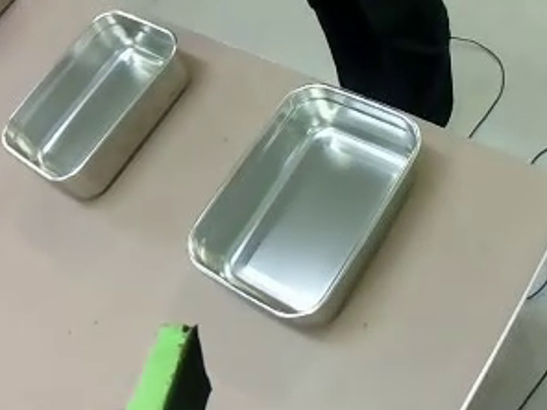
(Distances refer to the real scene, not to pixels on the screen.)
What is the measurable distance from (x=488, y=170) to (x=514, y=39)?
1267mm

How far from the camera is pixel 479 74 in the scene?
63.80 inches

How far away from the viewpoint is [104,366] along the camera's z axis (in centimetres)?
55.3

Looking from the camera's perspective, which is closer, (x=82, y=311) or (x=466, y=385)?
(x=466, y=385)

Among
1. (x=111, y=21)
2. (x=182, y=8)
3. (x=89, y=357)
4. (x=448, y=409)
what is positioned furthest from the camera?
(x=182, y=8)

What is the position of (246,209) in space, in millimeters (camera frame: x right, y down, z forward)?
(-23, 4, 559)

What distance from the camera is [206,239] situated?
0.536 metres

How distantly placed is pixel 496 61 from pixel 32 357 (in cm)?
140.8

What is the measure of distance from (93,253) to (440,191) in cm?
32.0

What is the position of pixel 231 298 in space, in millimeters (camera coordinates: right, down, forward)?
(-35, 77, 547)

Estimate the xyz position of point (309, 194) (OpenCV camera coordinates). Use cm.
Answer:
(3.0, -0.9, 56.9)

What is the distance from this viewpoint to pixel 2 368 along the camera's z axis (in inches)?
22.90

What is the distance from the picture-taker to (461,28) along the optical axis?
67.25 inches

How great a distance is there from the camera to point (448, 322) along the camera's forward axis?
484 millimetres

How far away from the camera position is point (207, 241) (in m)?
0.536

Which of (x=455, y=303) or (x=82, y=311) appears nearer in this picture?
(x=455, y=303)

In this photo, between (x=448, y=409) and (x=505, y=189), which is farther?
(x=505, y=189)

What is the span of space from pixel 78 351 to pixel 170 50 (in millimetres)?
305

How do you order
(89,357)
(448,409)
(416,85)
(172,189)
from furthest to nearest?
1. (416,85)
2. (172,189)
3. (89,357)
4. (448,409)

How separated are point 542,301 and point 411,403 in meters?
0.978

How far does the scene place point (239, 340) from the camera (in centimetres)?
52.9

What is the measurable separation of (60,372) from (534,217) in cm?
42.4

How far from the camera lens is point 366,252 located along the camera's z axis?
49.8cm
